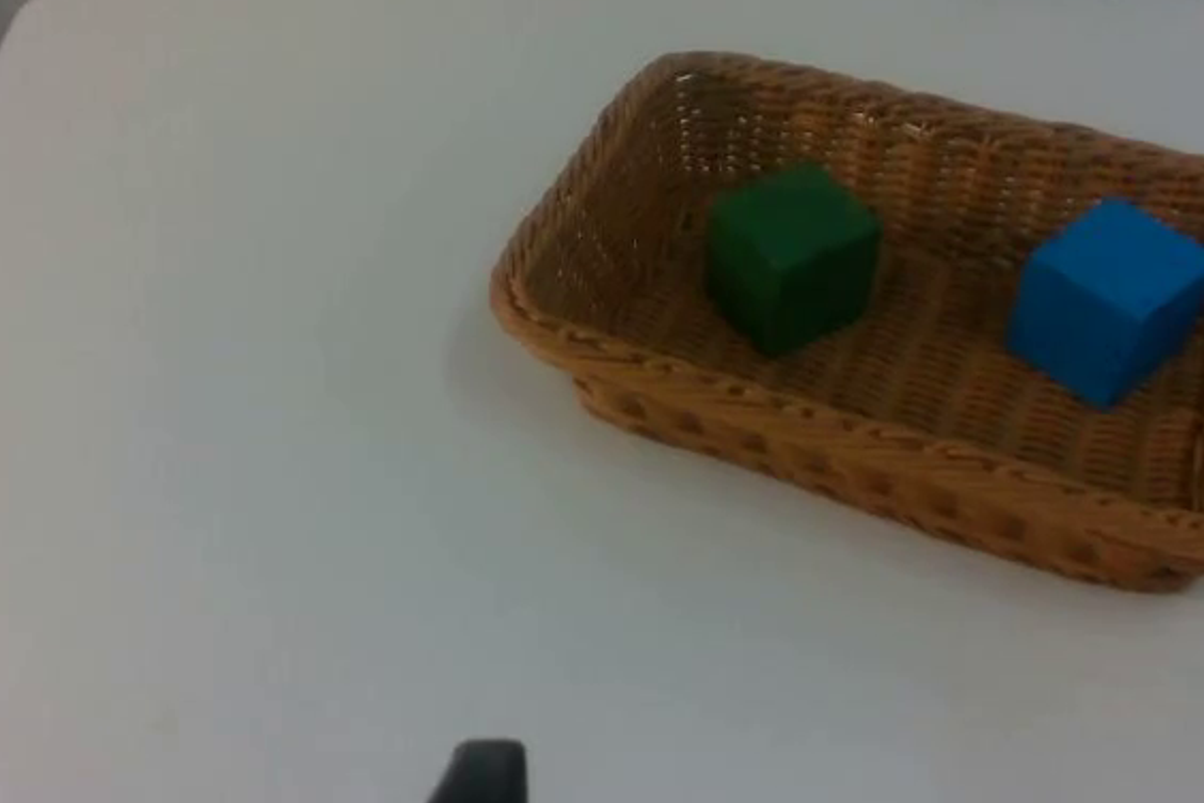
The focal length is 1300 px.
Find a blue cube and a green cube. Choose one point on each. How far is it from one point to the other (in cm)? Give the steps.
Blue cube: at (1113, 289), depth ≈ 47.5 cm
Green cube: at (790, 235), depth ≈ 50.0 cm
Difference in the image plane ≈ 11.4 cm
Depth difference = 50.0 − 47.5 = 2.5 cm
Straight-line distance = √(difference in the image plane² + depth difference²) = √(11.4² + 2.5²) = 11.7 cm
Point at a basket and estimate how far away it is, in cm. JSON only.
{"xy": [1004, 470], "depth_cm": 42.1}
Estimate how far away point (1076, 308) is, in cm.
48.6
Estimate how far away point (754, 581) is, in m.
0.474
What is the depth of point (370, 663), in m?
0.454
